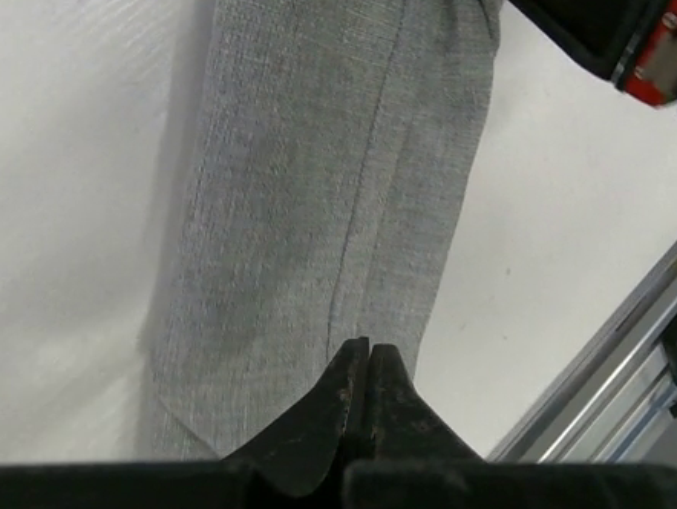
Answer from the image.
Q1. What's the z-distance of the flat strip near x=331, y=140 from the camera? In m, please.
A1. about 0.176 m

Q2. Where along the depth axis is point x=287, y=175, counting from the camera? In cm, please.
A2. about 17.2 cm

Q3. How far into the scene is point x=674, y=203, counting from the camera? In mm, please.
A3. about 294 mm

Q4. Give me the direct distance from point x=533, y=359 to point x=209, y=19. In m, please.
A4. about 0.202 m

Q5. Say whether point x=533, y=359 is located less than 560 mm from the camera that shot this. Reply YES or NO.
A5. YES

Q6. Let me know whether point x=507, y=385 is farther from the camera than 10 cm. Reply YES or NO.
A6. YES

